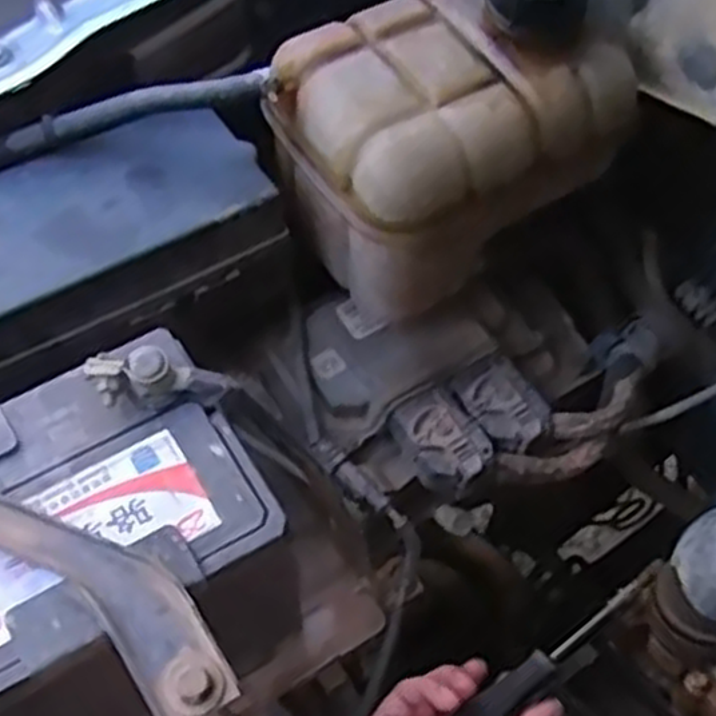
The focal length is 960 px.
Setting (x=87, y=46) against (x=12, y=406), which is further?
(x=87, y=46)

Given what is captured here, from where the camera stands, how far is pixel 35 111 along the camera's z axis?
1.774ft

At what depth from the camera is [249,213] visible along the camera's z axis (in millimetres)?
546

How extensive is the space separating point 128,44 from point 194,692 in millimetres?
367

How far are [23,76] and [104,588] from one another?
29.1cm

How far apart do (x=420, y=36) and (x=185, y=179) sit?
15.5 cm

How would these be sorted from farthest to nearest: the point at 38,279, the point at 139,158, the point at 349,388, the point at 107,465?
1. the point at 349,388
2. the point at 139,158
3. the point at 38,279
4. the point at 107,465

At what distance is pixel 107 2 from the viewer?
0.55m

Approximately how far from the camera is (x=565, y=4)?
0.54m

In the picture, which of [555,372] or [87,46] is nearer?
[87,46]

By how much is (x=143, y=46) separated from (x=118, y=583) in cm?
32.1

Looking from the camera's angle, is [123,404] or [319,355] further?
[319,355]

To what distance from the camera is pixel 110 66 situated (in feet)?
1.85

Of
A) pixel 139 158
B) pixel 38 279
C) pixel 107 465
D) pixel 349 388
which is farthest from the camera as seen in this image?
pixel 349 388

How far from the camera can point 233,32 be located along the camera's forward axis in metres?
0.60

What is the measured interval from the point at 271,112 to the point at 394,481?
0.25 meters

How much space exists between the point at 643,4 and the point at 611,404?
246 millimetres

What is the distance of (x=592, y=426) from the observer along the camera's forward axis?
608mm

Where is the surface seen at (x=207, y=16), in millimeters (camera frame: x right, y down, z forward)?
(-88, -199, 583)

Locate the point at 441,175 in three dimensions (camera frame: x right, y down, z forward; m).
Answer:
(0.044, -0.096, 0.514)

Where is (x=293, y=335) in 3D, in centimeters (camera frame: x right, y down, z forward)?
(-4.3, -1.4, 64.3)

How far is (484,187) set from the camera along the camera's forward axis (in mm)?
531

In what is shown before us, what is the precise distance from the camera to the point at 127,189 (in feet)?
1.78
